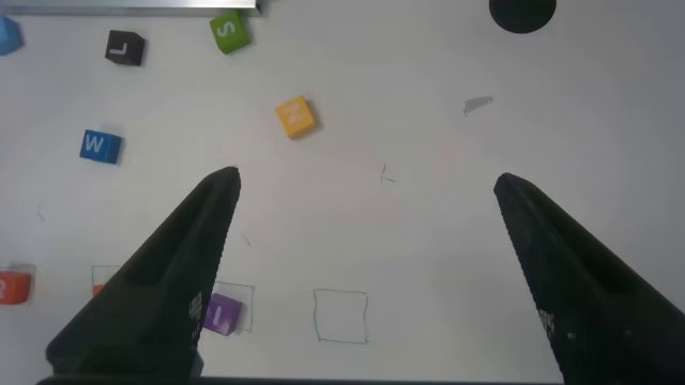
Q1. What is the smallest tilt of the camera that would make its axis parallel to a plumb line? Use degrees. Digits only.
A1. 7

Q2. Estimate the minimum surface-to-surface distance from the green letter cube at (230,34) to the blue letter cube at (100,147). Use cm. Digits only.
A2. 13.8

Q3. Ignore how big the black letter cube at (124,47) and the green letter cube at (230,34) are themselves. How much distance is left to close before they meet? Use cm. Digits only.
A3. 7.9

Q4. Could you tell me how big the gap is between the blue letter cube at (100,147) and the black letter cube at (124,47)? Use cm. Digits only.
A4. 7.2

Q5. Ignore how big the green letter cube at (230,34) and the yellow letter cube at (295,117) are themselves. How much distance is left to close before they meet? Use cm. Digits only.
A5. 7.7

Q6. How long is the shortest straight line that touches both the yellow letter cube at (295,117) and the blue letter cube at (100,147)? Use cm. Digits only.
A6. 16.9

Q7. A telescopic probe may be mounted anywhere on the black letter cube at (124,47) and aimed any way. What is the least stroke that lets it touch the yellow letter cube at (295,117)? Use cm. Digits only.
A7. 16.0

